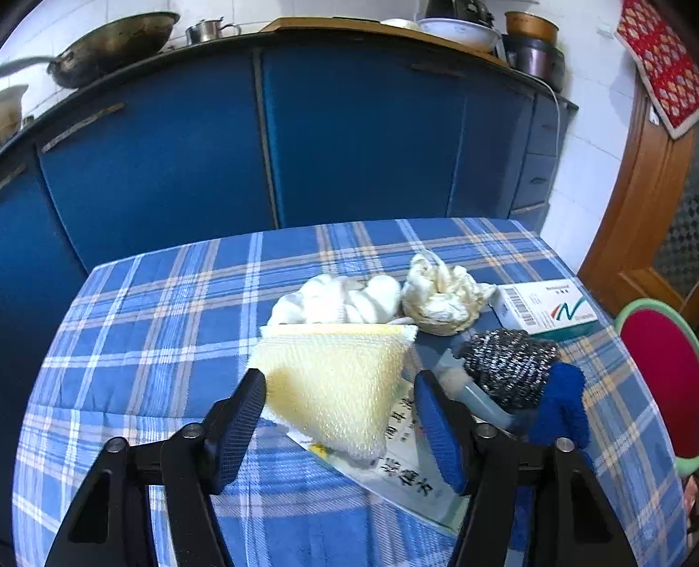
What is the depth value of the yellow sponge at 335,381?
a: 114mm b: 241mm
a
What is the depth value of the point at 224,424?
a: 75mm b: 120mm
a
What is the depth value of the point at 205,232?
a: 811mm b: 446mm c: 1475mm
b
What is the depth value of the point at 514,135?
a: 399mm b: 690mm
b
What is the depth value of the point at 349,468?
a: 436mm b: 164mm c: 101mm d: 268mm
c
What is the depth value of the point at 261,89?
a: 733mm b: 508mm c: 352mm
c
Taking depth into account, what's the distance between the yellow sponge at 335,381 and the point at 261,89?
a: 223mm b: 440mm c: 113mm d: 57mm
b
